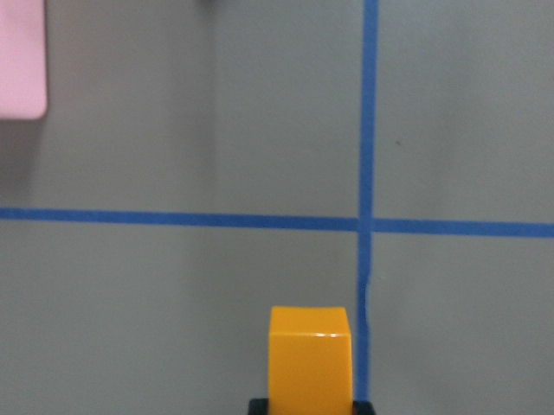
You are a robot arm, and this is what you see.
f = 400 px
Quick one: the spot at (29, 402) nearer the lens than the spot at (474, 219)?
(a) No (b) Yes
(a)
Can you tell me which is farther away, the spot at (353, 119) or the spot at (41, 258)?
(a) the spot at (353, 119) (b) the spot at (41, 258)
(b)
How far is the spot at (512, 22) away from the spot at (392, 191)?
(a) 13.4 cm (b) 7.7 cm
(a)
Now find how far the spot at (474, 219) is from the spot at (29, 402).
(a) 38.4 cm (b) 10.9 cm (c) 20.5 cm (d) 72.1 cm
(a)
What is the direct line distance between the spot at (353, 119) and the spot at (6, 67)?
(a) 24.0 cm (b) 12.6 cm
(a)
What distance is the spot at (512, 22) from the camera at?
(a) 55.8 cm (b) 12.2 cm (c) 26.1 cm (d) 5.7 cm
(c)
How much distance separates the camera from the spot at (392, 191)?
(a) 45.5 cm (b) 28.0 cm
(b)
